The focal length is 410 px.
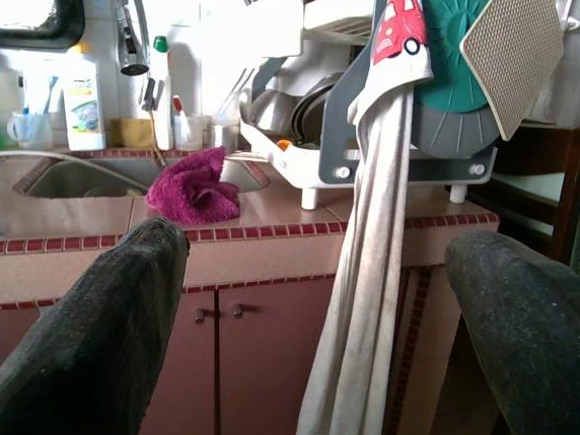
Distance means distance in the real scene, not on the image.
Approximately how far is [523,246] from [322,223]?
1.571ft

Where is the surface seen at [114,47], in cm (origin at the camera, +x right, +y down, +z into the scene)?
(-39.6, -38.3, 89.7)

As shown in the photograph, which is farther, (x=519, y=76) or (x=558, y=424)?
(x=519, y=76)

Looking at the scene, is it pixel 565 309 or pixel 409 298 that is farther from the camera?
pixel 409 298

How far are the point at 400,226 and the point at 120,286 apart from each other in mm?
500

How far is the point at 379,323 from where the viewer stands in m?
0.587

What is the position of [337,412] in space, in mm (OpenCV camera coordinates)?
(72, 302, 633)

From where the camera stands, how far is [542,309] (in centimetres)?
6.8

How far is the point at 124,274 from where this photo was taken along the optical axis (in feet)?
0.227

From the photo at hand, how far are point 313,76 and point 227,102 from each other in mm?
262

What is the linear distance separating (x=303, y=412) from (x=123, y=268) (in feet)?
2.139

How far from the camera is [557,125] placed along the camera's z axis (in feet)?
2.393

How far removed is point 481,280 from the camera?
86 mm

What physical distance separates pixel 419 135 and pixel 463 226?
177 mm

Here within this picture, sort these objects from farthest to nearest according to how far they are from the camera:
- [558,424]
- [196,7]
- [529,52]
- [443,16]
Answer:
[196,7] > [529,52] > [443,16] > [558,424]

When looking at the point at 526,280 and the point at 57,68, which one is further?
the point at 57,68

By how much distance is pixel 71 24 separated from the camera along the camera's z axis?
0.789 meters

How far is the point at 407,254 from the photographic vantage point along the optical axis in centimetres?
60.2

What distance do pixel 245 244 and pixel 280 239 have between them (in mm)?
46

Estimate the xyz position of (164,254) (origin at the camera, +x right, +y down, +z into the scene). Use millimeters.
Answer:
(-25, 7, 82)

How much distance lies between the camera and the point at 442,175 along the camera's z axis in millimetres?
614

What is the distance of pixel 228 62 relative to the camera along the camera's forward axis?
977mm

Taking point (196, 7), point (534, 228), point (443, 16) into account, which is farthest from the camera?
point (196, 7)
